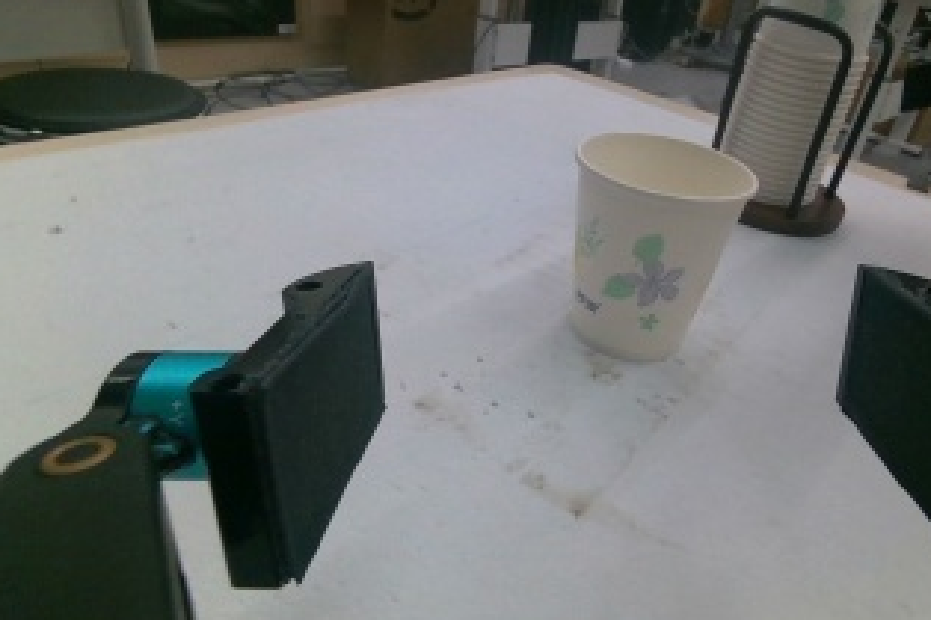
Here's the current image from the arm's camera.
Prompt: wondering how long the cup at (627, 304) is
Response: Looks like 97 mm.

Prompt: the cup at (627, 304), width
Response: It measures about 58 mm.

